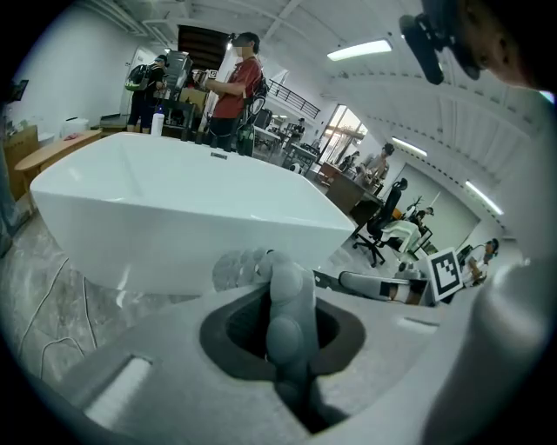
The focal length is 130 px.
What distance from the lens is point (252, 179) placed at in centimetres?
93.0

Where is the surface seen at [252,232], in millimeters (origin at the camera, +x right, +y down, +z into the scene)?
(-76, 38, 390)

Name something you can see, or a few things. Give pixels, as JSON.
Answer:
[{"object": "tub", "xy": [191, 191]}]

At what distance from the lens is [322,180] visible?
4179 millimetres

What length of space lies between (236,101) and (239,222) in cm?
109.1

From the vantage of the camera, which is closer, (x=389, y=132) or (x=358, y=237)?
(x=358, y=237)

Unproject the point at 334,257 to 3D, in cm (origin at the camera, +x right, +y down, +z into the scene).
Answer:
(62.5, 42.0, 136.4)

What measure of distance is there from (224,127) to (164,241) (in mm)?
1001

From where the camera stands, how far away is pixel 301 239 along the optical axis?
0.51 m

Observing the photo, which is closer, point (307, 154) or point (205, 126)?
point (205, 126)

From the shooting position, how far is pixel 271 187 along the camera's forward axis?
102.5 centimetres

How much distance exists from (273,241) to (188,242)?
269 mm

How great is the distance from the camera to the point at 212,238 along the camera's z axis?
35.3 cm

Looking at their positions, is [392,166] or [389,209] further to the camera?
[392,166]

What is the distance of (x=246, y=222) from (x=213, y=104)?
364.8 centimetres

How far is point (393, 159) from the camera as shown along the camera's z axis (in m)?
3.94

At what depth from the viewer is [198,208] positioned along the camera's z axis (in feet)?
0.96

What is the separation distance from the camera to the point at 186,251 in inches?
13.85
